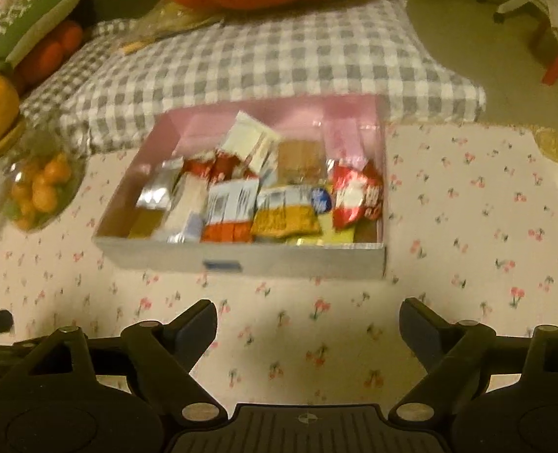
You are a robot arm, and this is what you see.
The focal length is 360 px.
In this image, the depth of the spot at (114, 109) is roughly 0.437 metres.
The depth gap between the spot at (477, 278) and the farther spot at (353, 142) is 0.079 metres.
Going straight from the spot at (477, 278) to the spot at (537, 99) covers 0.960 metres.
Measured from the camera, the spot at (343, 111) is 0.371 metres away.
